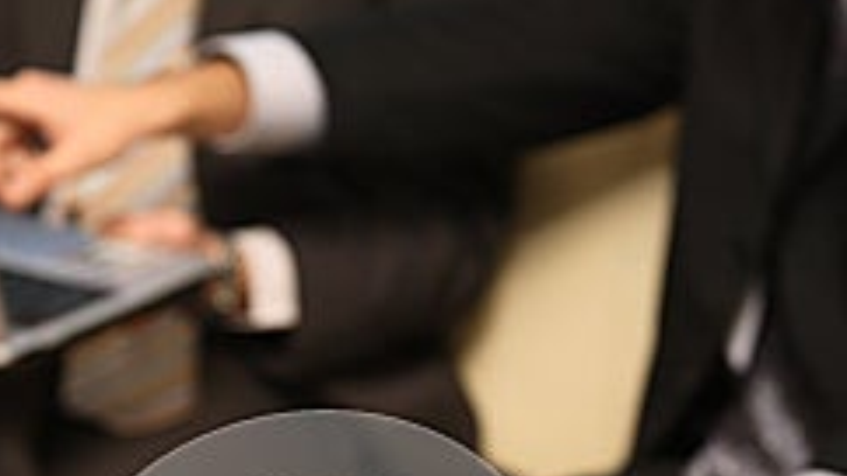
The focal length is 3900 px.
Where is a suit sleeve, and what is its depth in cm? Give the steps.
Pixel: (512, 61)
Opposite edges: (330, 106), (691, 15)
Span in pixels = √((691 - 330)² + (106 - 15)²) = 372 px
Physical span ≈ 24.6 cm
Depth = focal length × physical span / span in pixels = 3900 × 24.6 / 372 = 257.9 cm
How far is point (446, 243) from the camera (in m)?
2.60
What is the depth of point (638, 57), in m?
2.57
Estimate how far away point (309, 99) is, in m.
2.56
